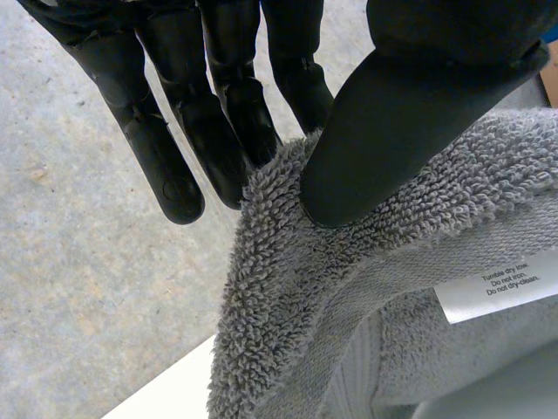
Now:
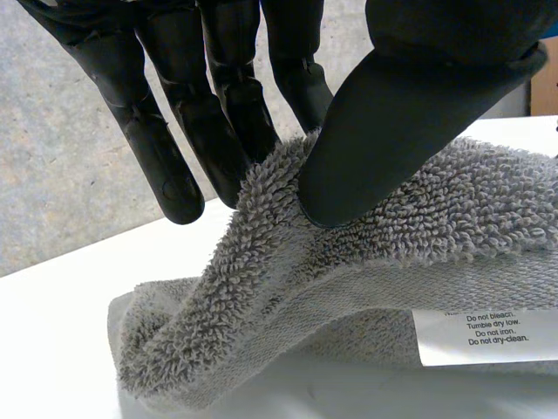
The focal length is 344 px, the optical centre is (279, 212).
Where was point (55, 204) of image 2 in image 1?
[130, 341]
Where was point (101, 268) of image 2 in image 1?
[183, 397]
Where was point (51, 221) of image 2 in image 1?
[129, 357]
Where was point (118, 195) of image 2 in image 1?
[181, 316]
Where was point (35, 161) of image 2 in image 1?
[107, 307]
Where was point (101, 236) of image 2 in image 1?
[174, 358]
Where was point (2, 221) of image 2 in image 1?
[89, 368]
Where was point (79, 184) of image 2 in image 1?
[147, 316]
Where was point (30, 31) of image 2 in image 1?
[87, 200]
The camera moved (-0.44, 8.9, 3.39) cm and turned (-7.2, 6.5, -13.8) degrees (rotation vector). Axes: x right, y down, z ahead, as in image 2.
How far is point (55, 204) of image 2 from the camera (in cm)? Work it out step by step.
In image 1: (130, 341)
Lens distortion: small
With the camera's turn undone = (130, 341) rotated by (7.2, -6.5, 13.8) degrees = (64, 256)
Shift in y = 256 - 204 = 52 px
Pixels from centre = 256 - 212 = 44 px
Depth = (focal length * move down - pixels from centre * move ahead) / shift = (344 * 8.9 - 44 * 3.39) / 52 = (3061.6 - 149.16) / 52 = 2912.44 / 52 = 56.0 cm
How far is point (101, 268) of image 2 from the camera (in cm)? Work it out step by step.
In image 1: (183, 397)
Lens distortion: small
With the camera's turn undone = (183, 397) rotated by (7.2, -6.5, 13.8) degrees = (109, 320)
Shift in y = 320 - 268 = 52 px
Pixels from centre = 320 - 212 = 108 px
Depth = (focal length * move down - pixels from centre * move ahead) / shift = (344 * 8.9 - 108 * 3.39) / 52 = (3061.6 - 366.12) / 52 = 2695.48 / 52 = 51.8 cm
